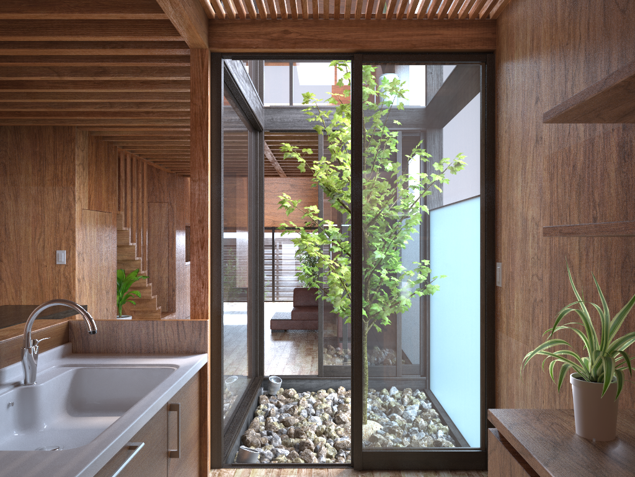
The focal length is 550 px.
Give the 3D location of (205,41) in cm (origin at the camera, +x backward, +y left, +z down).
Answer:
(-290, 64, -105)

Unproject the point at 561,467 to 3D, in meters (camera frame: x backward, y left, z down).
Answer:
(-1.17, -0.50, 0.48)

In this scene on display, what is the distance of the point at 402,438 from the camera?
301cm

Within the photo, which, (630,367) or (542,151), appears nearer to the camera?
(630,367)

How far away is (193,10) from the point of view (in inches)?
104

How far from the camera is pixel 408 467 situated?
3.00 meters

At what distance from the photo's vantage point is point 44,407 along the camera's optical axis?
1775 millimetres

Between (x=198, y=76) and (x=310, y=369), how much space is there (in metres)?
3.26

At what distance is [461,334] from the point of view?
9.88ft

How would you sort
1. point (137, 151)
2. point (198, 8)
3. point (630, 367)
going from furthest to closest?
point (137, 151), point (198, 8), point (630, 367)

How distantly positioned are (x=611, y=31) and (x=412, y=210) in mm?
1412

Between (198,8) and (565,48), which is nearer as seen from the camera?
(565,48)

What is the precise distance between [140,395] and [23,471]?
931mm

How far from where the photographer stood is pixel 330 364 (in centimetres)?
509

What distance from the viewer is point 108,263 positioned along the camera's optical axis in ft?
19.0

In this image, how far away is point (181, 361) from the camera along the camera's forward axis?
2.05 meters

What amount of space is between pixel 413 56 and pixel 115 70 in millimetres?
1882

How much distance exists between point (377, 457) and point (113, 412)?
5.21 ft

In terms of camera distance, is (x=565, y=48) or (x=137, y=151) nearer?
(x=565, y=48)

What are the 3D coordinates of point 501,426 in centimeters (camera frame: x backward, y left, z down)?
(-146, -46, 49)

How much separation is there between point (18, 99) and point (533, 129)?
3614 mm

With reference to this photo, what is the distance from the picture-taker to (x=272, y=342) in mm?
6827

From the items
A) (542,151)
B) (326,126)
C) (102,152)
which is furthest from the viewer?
(102,152)
